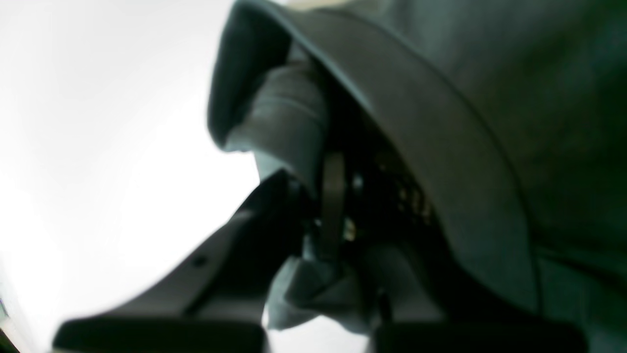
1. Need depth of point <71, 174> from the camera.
8.4 inches
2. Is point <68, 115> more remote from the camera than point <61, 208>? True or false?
false
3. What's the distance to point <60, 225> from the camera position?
9.6 inches
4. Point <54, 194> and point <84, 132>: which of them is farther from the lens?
point <54, 194>
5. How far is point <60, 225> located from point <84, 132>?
4.5 inches
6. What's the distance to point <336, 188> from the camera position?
3.5 inches
